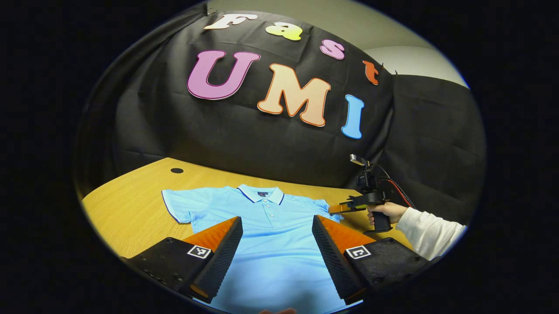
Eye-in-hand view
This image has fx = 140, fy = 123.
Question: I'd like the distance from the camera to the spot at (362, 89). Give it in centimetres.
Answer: 65.0 cm.

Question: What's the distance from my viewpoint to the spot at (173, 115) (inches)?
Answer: Depth: 19.2 in.

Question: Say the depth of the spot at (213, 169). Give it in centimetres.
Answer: That's 54.8 cm.

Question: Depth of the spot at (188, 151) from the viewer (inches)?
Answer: Roughly 21.3 in from the viewpoint.

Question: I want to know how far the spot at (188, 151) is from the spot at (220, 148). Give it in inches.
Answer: My estimate is 6.4 in.

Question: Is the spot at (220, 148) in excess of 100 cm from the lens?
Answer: Nope.

